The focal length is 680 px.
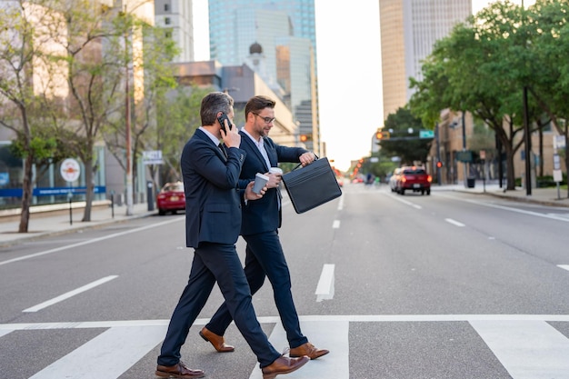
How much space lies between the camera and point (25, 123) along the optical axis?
20.8m

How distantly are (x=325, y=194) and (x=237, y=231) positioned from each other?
87 centimetres

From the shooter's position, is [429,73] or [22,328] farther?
[429,73]

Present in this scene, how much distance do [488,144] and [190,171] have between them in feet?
228

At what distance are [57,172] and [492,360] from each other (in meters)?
34.8

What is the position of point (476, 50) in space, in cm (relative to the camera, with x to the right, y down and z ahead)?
(889, -643, 3125)

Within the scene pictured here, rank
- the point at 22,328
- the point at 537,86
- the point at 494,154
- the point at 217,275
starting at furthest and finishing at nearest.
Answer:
1. the point at 494,154
2. the point at 537,86
3. the point at 22,328
4. the point at 217,275

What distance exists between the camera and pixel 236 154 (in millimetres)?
4426

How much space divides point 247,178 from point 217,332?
121cm

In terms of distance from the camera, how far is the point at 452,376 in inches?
171

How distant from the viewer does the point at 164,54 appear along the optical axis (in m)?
26.7

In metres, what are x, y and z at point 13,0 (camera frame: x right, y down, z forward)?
(-11.70, -8.15, 29.16)

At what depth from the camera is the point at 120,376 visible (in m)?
4.59

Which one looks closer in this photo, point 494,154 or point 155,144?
point 155,144

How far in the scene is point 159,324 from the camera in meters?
6.25

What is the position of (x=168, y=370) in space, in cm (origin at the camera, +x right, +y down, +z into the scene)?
(-77, 120, 448)

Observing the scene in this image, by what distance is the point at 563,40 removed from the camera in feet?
83.1

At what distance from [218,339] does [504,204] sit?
2377cm

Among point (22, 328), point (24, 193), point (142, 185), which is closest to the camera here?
point (22, 328)

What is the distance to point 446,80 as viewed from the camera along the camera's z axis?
4050cm

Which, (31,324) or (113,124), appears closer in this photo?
(31,324)

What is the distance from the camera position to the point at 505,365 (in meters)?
4.53

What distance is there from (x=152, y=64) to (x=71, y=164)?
15.4ft
